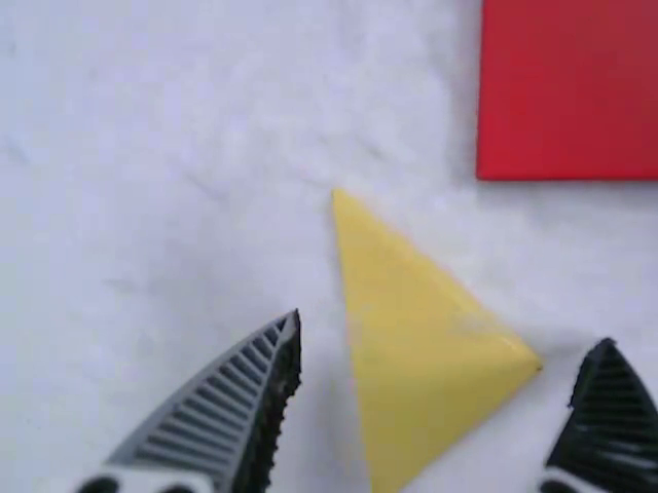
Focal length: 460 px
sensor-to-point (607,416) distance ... 8.7 centimetres
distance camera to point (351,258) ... 13.2 centimetres
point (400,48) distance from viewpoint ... 11.5 centimetres
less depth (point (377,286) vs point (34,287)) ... point (377,286)
